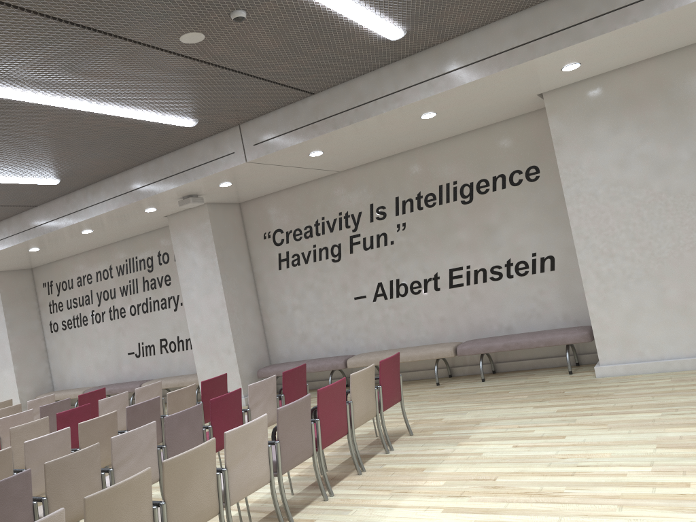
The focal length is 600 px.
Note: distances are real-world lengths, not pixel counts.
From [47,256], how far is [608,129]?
444 inches

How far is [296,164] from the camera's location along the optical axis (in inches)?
338

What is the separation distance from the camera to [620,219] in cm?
702

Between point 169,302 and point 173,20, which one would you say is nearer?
point 173,20

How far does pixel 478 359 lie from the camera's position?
894cm

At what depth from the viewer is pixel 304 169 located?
910cm

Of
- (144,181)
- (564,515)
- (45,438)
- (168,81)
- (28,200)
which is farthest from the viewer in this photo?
(28,200)

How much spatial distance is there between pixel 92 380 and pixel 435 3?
11691mm

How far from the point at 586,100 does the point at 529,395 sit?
3532 mm

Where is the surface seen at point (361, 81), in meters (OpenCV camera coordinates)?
(0.16, -2.06, 6.90)

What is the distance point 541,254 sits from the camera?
835 cm

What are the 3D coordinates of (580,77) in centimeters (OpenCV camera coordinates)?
(267, -212, 693)

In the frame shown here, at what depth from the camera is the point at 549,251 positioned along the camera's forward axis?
830 cm

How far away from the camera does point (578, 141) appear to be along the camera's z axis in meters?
7.20

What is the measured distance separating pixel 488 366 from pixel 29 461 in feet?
19.6

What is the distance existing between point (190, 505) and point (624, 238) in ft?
18.4

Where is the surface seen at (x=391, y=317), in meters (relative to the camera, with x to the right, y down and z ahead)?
(0.69, 0.89, 9.63)

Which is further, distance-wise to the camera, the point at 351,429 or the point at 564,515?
the point at 351,429

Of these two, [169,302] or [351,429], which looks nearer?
[351,429]

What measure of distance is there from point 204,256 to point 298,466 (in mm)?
5293

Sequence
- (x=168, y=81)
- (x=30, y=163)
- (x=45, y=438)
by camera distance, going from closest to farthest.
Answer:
(x=45, y=438), (x=168, y=81), (x=30, y=163)

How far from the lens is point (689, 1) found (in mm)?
5215

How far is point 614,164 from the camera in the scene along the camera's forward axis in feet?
23.0
